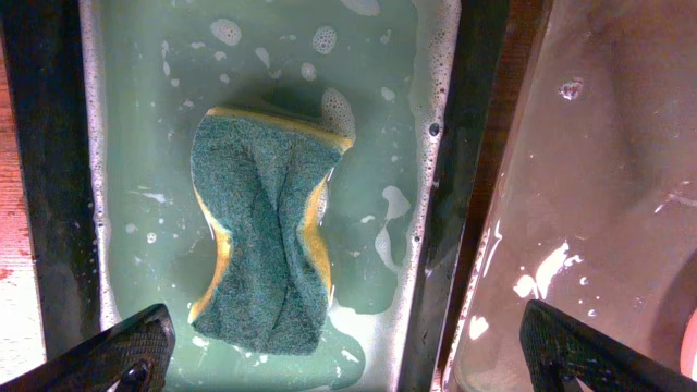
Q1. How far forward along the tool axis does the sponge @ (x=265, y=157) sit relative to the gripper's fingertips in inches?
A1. The along-axis distance from the fingertips to the sponge @ (x=265, y=157) works out to 3.0 inches.

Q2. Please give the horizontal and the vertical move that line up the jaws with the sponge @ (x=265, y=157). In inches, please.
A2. The alignment correction needed for the sponge @ (x=265, y=157) in the gripper's own frame is 1.5 inches left and 0.8 inches up.

